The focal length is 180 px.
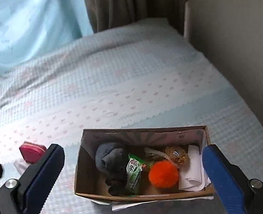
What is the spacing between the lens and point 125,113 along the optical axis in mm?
554

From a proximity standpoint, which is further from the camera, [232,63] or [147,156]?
[232,63]

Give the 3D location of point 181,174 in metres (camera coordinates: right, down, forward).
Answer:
(0.128, 0.172, 0.411)

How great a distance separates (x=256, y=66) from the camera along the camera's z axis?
21.08 inches

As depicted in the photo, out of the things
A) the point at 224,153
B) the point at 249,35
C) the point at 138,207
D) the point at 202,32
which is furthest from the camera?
the point at 202,32

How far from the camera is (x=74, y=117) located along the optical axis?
1.869 feet

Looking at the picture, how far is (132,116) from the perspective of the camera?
54.5 cm

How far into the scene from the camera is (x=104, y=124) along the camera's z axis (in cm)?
54.2

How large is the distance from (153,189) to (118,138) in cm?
15.9

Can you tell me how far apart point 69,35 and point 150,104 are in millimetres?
750

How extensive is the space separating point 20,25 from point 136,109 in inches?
33.52

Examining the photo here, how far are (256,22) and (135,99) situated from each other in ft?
1.734

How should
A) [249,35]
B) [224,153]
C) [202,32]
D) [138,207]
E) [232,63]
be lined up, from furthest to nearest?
[202,32] → [232,63] → [249,35] → [224,153] → [138,207]

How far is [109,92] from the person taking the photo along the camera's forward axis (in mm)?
608

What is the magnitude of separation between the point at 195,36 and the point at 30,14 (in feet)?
3.121

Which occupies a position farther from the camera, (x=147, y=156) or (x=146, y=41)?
(x=146, y=41)

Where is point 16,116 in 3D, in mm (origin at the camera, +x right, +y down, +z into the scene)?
(-467, 46, 603)

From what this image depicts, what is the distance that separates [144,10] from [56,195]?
91.9cm

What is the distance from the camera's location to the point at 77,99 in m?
0.612

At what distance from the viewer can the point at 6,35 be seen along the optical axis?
0.788m

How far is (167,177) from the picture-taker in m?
0.380

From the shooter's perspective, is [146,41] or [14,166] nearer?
[14,166]

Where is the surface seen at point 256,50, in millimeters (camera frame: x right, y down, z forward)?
(469, -201, 506)
